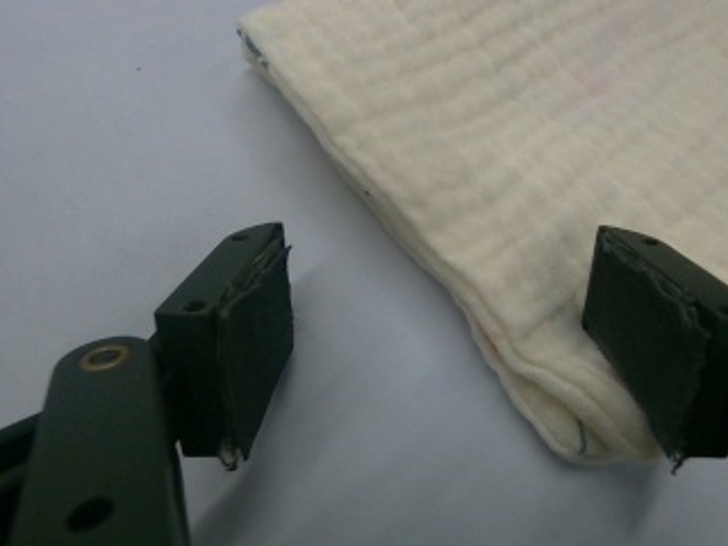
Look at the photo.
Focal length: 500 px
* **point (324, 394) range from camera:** 10 cm
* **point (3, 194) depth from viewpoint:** 13 cm
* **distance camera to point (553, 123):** 12 cm
